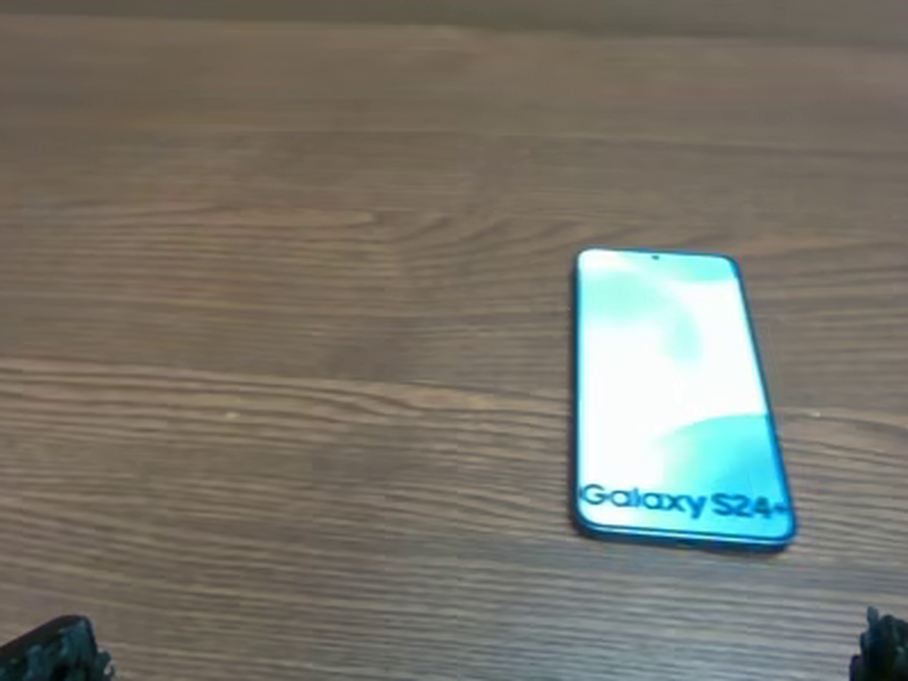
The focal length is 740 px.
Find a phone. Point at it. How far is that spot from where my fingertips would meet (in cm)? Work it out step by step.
Where the fingertips would meet: at (451, 660), depth ≈ 9.5 cm
Phone: at (680, 485), depth ≈ 25.8 cm
Ahead = object depth − fingertip depth = 25.8 − 9.5 = 16.3 cm
Right of the fingertips ≈ 7.8 cm
Down from the fingertips ≈ -0.4 cm
Straight-line distance = √(ahead² + right² + down²) = √(16.3² + 7.8² + (-0.4)²) = 18.1 cm
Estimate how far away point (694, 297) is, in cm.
32.5
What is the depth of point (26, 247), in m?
0.367
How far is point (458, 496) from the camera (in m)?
0.265
